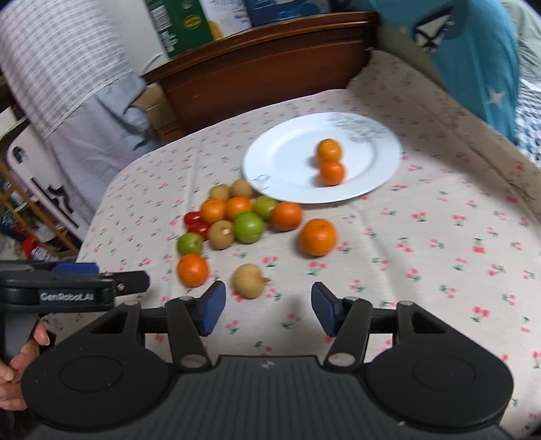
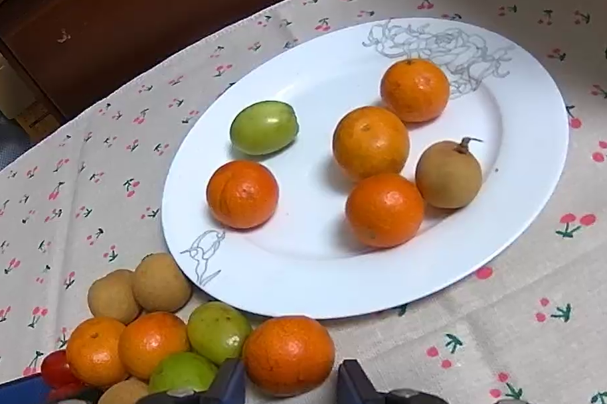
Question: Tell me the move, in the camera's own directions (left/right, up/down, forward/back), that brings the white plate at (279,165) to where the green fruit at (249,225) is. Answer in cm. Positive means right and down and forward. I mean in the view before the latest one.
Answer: -3.3, +7.8, -7.8

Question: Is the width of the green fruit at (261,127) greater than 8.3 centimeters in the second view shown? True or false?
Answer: False

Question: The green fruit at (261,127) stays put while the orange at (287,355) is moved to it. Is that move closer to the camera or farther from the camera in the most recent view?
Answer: farther

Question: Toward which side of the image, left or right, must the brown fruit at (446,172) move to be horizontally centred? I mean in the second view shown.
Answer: left

